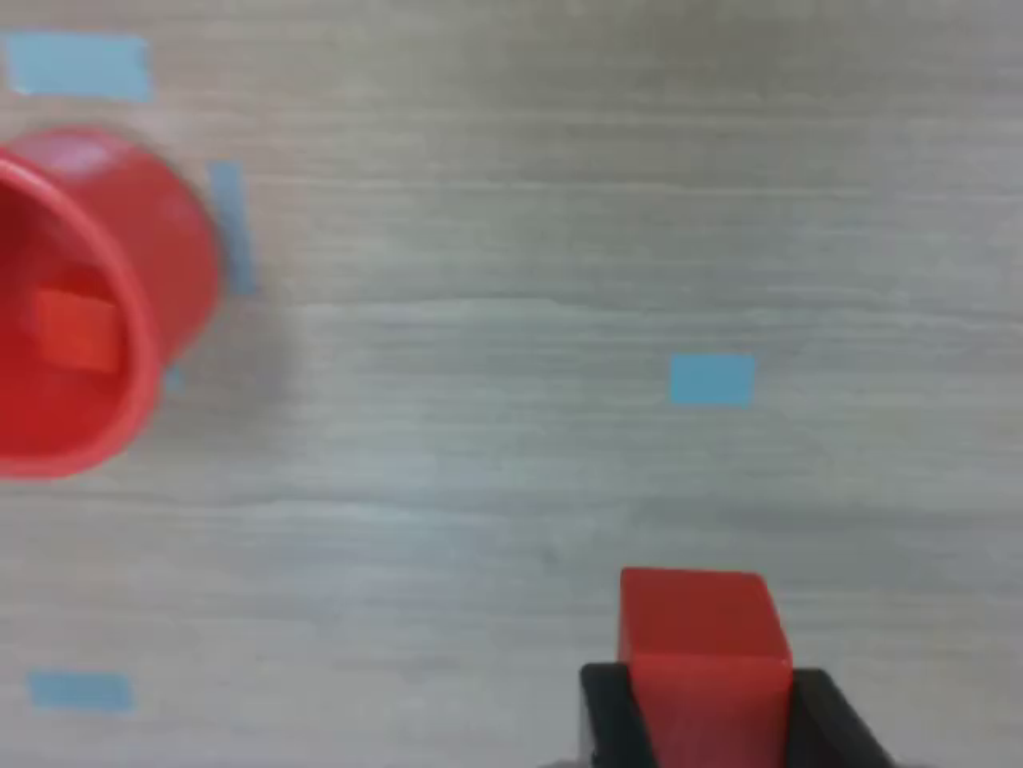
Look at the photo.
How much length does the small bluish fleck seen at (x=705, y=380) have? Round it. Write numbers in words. Three centimetres.
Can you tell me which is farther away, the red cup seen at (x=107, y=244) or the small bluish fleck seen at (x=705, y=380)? The small bluish fleck.
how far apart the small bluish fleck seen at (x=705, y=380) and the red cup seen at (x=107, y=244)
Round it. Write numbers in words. Nineteen centimetres.
